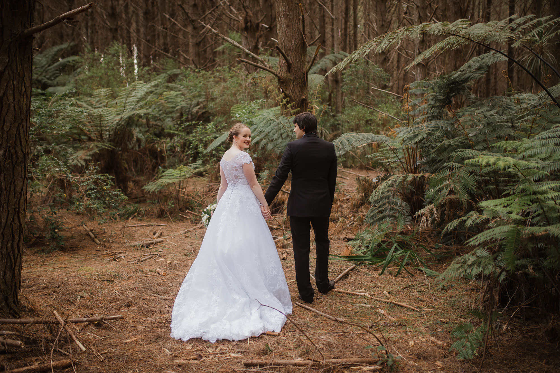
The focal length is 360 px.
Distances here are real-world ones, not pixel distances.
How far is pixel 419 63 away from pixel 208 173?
5.11 meters

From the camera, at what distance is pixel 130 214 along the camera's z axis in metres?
7.71

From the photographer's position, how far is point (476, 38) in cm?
419

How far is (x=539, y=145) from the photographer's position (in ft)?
10.5

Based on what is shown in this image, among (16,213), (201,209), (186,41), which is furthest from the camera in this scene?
(186,41)

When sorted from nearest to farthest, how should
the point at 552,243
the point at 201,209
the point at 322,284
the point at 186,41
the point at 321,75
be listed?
the point at 552,243, the point at 322,284, the point at 201,209, the point at 321,75, the point at 186,41

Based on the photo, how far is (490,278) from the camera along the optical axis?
2986 mm

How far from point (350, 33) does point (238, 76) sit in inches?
401

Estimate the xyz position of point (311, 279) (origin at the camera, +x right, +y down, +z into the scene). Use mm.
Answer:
(410, 1221, 4793)

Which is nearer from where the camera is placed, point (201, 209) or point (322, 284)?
point (322, 284)

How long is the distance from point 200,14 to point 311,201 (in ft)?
80.8

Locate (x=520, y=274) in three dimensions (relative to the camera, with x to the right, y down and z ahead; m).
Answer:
(2.13, 0.79, 3.24)

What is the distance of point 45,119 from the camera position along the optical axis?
21.4 feet

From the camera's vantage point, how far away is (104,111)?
830 cm

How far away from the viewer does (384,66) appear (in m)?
19.5

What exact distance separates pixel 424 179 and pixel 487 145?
1065 mm

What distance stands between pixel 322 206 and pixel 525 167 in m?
1.83

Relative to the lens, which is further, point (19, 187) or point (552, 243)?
point (19, 187)

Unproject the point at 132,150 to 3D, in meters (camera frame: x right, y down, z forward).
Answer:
(-3.62, -0.89, 8.97)

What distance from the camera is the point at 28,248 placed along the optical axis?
18.5ft

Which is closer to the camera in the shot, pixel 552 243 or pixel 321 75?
pixel 552 243

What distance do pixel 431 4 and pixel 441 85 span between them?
9.20 meters

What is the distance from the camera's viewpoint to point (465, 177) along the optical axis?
13.0 ft
